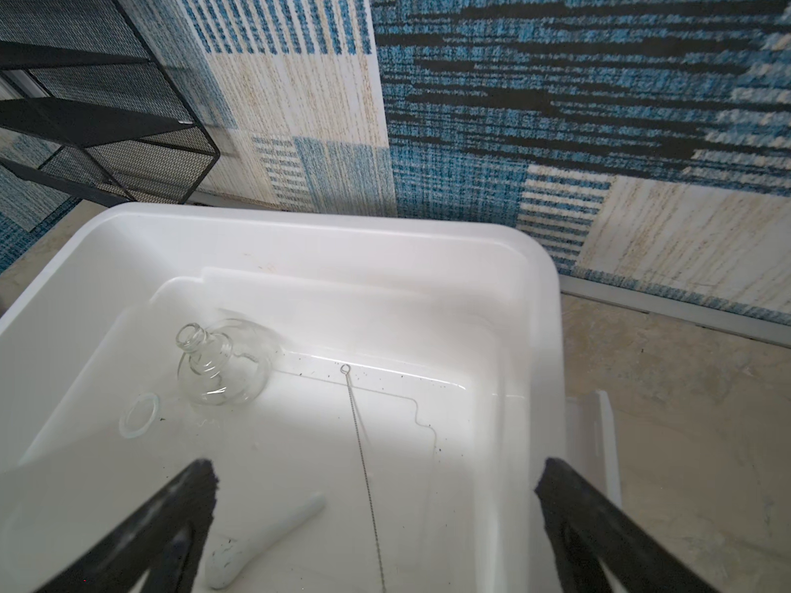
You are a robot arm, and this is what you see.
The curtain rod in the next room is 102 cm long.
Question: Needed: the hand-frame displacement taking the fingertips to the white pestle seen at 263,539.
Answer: 0.09 m to the left, 0.20 m down, 0.10 m forward

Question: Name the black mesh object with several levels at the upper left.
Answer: A black mesh shelf or organizer

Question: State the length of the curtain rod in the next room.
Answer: 102 cm

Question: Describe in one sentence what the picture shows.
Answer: A white plastic tub on a beige surface holds a clear glass piece, a translucent ring, a thin metal rod with a looped end and a white pestle-like object, with a black mesh shelf and a blue and cream patterned wall behind it.

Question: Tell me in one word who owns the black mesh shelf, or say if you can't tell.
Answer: Unknown

